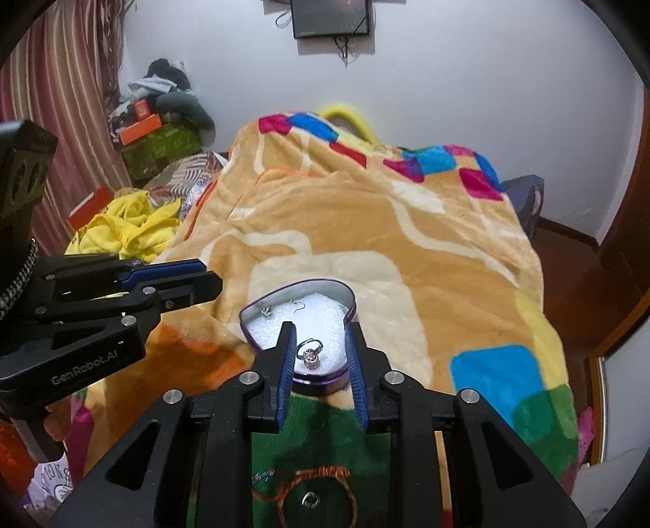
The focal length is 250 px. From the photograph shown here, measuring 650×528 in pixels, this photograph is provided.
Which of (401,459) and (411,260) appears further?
(411,260)

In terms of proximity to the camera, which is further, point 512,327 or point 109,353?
point 512,327

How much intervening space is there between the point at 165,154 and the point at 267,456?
5.574ft

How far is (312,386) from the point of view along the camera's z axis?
0.544 ft

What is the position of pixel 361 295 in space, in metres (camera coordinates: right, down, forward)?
(0.045, 0.026, 0.248)

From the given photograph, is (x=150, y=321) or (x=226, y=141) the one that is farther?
(x=226, y=141)

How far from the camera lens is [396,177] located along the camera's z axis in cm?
57.5

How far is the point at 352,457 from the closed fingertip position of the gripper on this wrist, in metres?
0.094

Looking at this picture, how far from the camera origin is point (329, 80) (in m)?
1.080

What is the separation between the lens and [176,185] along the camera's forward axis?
91.3 centimetres

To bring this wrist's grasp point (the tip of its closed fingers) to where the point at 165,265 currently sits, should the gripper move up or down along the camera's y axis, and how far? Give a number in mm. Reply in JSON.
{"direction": "up", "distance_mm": 39}

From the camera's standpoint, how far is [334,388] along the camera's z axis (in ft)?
0.563

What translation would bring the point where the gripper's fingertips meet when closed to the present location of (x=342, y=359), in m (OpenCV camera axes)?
(0.017, 0.027, 0.039)

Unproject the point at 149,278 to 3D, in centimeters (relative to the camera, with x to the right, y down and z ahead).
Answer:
(-9.9, 0.5, 12.4)

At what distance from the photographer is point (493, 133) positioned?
970 mm

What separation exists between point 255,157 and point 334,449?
1.964 ft

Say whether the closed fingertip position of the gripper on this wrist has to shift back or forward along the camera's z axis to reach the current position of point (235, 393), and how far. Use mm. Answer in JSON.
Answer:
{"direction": "back", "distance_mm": 61}

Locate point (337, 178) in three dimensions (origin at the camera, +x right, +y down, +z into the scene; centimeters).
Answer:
(3.6, -15.8, 41.8)

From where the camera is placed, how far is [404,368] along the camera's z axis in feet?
0.610

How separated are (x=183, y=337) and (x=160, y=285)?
111mm

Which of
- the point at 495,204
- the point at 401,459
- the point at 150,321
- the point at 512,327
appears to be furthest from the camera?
the point at 495,204

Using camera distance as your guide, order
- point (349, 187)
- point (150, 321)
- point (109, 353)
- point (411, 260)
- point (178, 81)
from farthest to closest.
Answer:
point (178, 81), point (349, 187), point (411, 260), point (150, 321), point (109, 353)

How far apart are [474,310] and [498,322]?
30 millimetres

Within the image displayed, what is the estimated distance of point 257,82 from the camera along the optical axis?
46.02 inches

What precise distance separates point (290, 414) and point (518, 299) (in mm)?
264

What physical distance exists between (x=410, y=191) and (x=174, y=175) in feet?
3.345

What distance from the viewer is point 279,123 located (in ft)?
1.851
